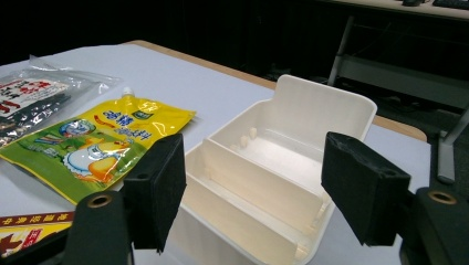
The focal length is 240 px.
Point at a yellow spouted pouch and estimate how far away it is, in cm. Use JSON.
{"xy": [80, 154], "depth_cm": 27.7}
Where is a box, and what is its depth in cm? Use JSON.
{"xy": [258, 207], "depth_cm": 24.8}
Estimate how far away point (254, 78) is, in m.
0.555
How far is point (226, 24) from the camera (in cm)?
158.8
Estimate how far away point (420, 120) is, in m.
1.716
